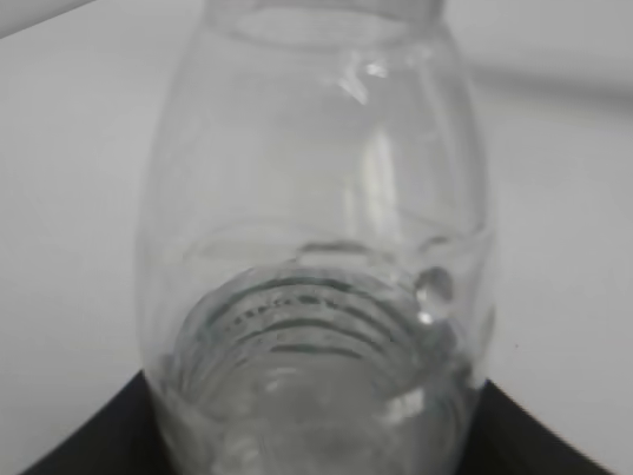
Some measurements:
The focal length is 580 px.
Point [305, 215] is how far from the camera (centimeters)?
~27.5cm

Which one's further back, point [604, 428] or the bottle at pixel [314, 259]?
the bottle at pixel [314, 259]

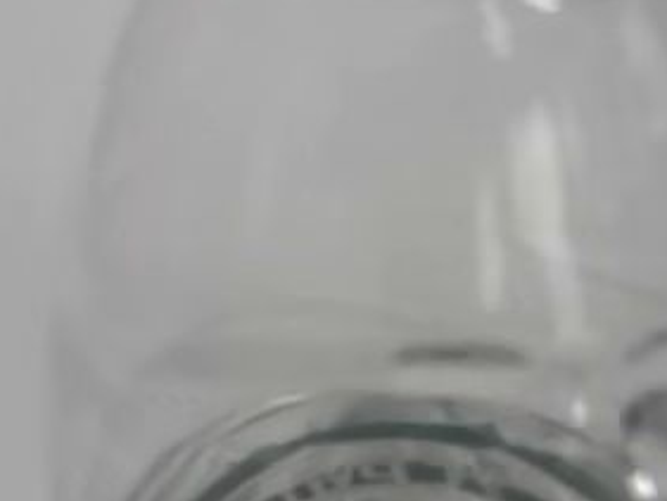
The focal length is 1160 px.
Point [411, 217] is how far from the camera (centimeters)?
~29.8cm

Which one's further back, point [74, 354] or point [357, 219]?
point [357, 219]

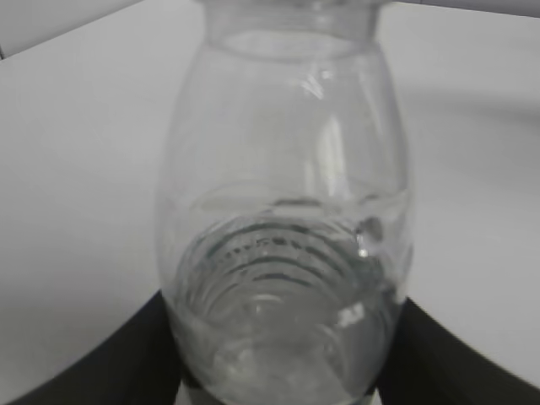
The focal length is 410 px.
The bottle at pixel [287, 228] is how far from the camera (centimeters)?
~23.6cm

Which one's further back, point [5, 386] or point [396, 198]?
point [396, 198]

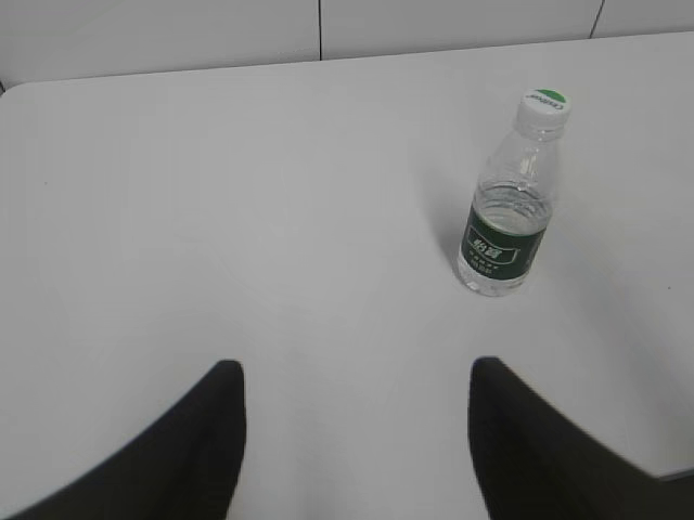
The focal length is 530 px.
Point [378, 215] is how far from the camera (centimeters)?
~52.2cm

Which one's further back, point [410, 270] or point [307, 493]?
point [410, 270]

